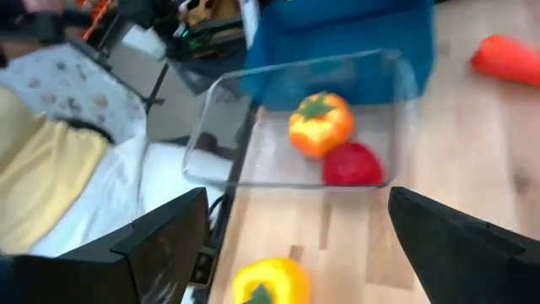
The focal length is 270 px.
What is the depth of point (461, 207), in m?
0.28
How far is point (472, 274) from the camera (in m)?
0.07
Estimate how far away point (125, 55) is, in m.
2.54
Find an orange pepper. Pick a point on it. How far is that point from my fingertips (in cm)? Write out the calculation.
Where the fingertips would meet: pixel (300, 201), depth: about 10.9 cm
Orange pepper: pixel (319, 124), depth: about 31.6 cm
Ahead = object depth - fingertip depth = 31.6 - 10.9 = 20.7 cm
Right of the fingertips: about 4.1 cm
Down from the fingertips: about -5.3 cm
Straight-line distance = sqrt(ahead^2 + right^2 + down^2) = sqrt(20.7^2 + 4.1^2 + (-5.3)^2) = 21.8 cm
